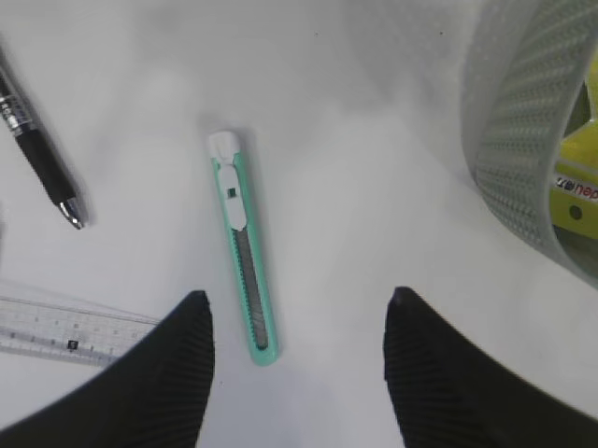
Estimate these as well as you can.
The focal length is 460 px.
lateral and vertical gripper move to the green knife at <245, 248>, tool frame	left by 2 centimetres and down by 5 centimetres
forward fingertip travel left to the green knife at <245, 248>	11 centimetres
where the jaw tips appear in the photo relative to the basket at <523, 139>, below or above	below
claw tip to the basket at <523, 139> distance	12 centimetres
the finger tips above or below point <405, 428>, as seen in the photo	above
